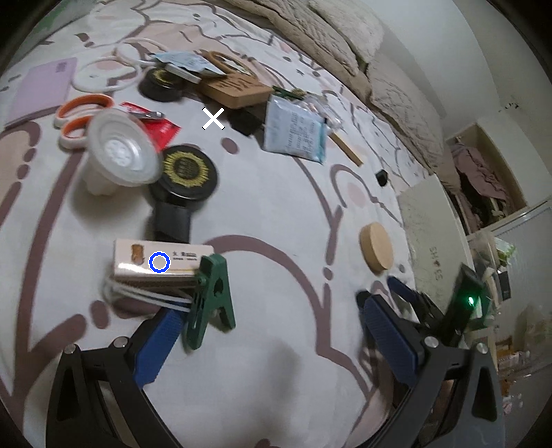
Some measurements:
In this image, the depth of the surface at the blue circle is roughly 95 millimeters.
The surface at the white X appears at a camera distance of 190 millimeters.
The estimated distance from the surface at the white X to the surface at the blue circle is 167 millimeters.
